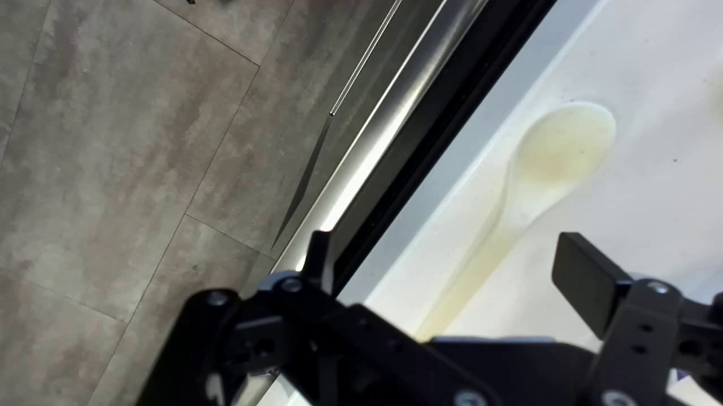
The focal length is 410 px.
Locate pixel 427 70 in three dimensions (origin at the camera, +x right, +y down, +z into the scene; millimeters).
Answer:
(32, -69, 213)

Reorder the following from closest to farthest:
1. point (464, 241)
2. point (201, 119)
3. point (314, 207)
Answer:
point (464, 241), point (314, 207), point (201, 119)

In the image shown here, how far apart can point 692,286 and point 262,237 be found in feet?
3.553

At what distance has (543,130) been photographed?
6.74 inches

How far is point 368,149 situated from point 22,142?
122.6 cm

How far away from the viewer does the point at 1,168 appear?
110.0 centimetres

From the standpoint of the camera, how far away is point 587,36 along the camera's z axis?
157 millimetres

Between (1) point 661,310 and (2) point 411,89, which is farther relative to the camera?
(2) point 411,89

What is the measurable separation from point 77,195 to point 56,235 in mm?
155

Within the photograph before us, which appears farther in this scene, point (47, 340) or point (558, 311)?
point (47, 340)

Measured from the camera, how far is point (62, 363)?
138.6cm

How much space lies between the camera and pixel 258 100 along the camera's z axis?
1.021 m

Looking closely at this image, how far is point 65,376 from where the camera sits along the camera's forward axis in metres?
1.407

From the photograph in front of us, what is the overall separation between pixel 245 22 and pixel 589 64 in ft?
3.078

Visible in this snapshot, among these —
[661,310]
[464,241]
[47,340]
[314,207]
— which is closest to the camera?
[661,310]

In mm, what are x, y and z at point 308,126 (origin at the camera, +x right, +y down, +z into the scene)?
(-143, -199, 1049)

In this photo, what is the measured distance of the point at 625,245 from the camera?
192 mm

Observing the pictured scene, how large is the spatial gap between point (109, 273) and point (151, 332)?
0.769 feet

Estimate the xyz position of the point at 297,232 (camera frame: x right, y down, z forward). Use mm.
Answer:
(-41, 17, 252)

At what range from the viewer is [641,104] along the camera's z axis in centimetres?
16.6

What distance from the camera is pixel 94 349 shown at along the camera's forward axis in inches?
53.44

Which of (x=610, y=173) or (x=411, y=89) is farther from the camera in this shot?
(x=411, y=89)

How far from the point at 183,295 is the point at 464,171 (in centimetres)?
127.1
